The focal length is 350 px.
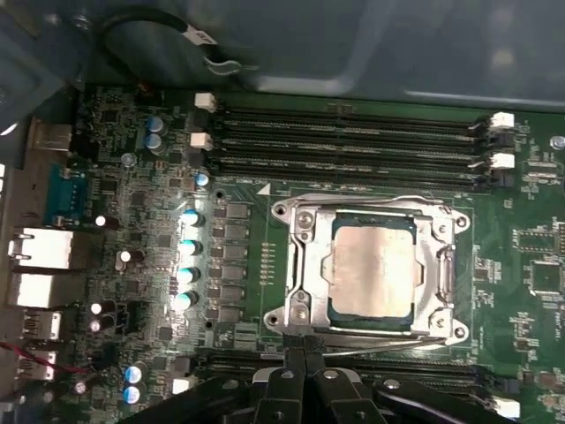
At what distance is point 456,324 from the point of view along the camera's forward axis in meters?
0.18

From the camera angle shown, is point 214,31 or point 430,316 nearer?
point 214,31

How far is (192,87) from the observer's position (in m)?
0.19

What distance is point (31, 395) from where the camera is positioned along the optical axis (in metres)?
0.16

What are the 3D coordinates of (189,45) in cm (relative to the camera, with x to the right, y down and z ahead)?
(-4.1, -7.7, 15.6)

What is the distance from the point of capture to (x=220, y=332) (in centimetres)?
17.9

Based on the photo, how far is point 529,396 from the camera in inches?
6.92

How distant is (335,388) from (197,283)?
9.9 centimetres

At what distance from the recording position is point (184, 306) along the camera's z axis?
171 millimetres

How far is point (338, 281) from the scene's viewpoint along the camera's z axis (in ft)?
0.57

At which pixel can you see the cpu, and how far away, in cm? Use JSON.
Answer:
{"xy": [371, 269], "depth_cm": 17.4}

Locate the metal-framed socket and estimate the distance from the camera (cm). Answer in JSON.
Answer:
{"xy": [300, 264], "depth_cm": 17.7}

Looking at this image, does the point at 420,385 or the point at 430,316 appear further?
the point at 430,316

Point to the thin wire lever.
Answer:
(367, 351)

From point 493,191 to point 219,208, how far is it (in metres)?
0.15

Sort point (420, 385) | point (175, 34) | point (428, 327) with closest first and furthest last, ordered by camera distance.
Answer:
point (420, 385) < point (175, 34) < point (428, 327)

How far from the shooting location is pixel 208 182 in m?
0.18

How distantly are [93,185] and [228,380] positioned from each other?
13.5cm

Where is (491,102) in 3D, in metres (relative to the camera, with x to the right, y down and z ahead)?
(0.113, -0.062, 0.186)

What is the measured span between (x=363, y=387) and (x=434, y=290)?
82 mm

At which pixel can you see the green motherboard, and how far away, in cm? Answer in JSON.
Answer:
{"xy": [132, 185], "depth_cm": 18.7}
